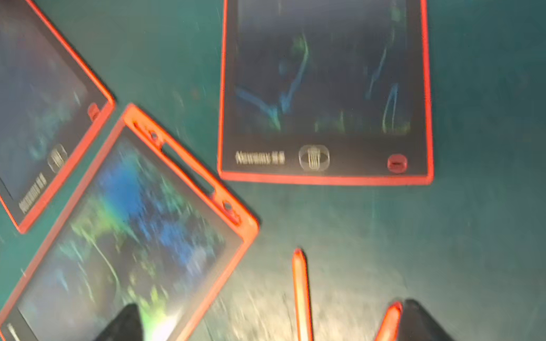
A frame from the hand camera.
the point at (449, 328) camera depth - 9 in
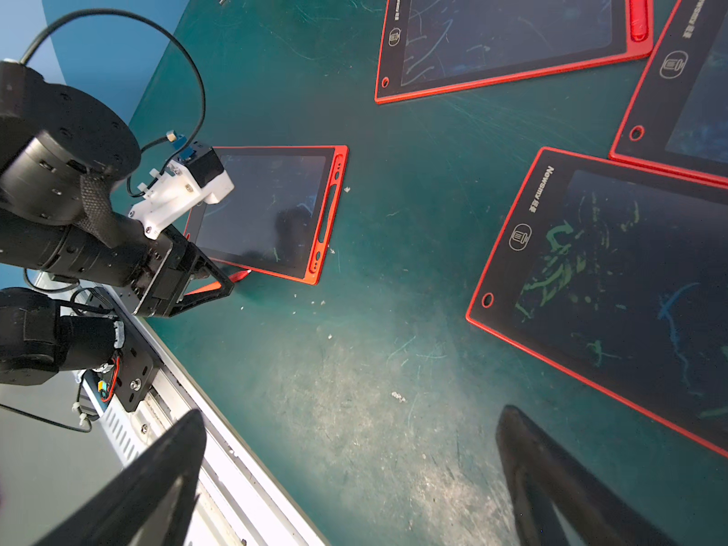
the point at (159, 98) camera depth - 20 in
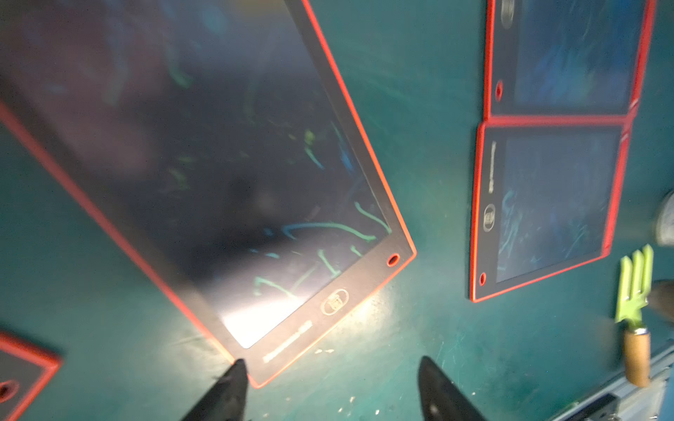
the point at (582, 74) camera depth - 8 in
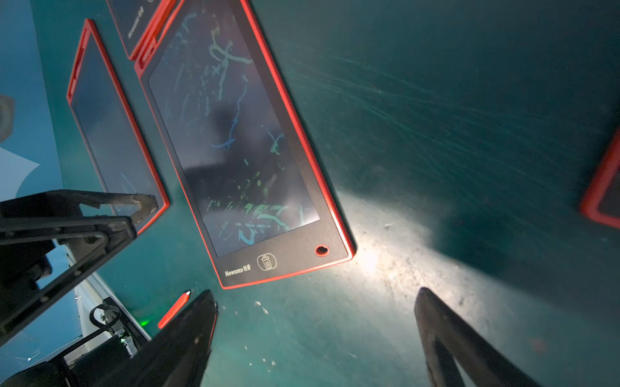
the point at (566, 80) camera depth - 3 in
